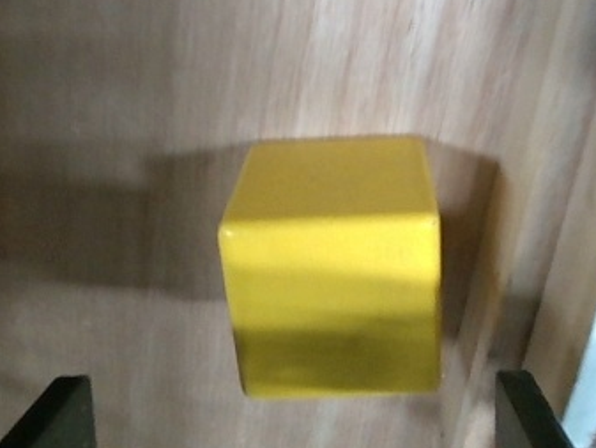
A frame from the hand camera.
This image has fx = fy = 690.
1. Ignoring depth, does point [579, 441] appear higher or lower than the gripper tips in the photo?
lower
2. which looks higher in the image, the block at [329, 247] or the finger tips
the block at [329, 247]
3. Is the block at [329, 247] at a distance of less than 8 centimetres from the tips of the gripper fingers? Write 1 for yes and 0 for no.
1
